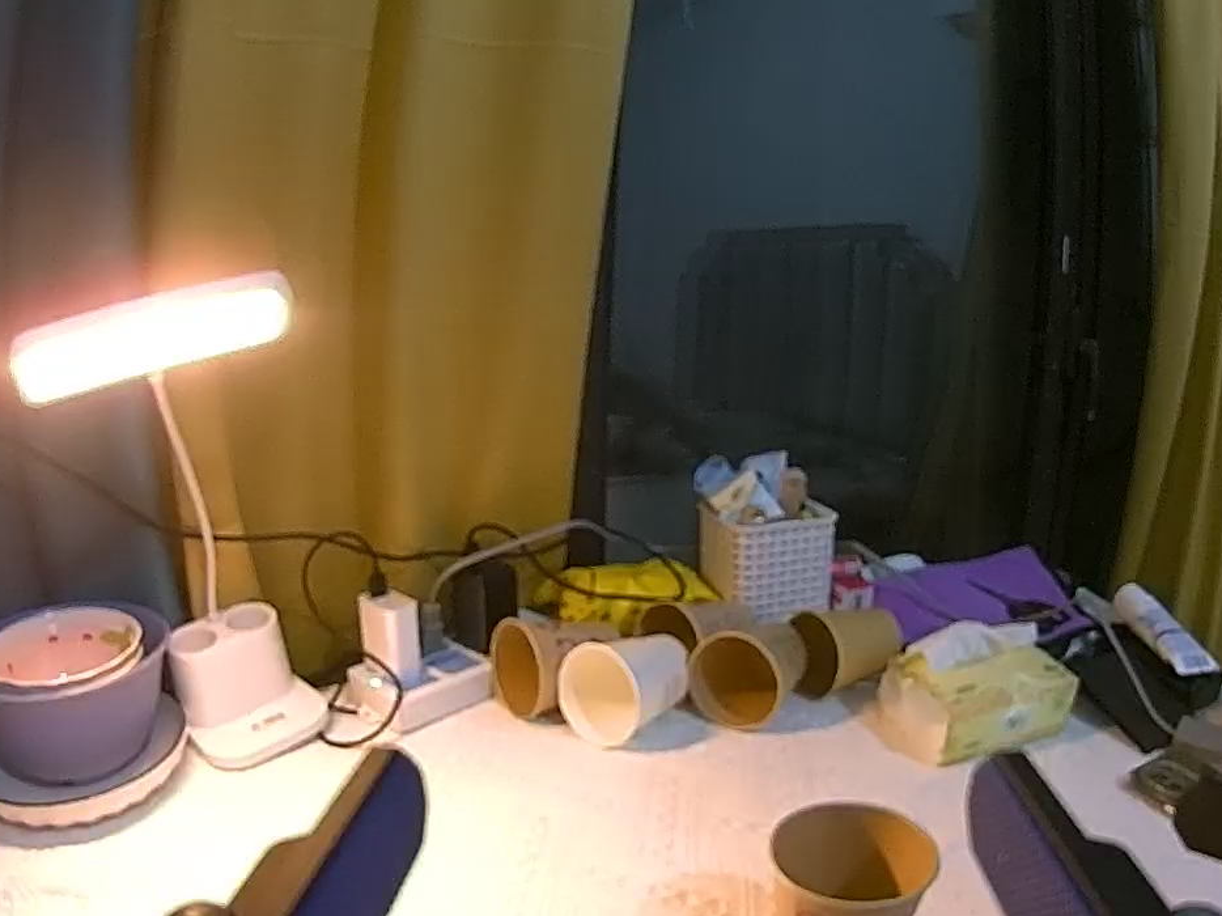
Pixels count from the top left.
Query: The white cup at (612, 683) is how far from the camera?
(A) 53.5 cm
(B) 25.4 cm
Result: A
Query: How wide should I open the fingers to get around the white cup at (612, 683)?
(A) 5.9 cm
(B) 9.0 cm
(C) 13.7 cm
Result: B
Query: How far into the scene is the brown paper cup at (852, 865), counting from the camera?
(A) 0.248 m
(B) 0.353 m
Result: B
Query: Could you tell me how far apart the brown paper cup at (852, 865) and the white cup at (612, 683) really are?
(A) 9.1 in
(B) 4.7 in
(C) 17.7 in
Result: A
